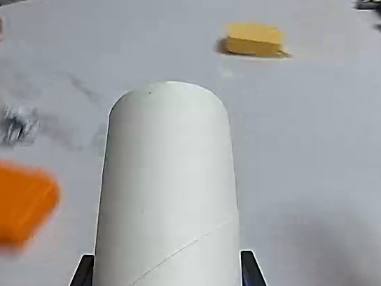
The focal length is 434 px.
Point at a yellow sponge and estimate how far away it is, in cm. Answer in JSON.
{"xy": [255, 39], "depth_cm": 38.6}
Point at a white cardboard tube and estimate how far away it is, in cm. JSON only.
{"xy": [166, 269], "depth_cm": 10.0}
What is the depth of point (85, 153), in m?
0.293
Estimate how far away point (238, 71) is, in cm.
37.4
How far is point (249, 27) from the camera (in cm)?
40.7
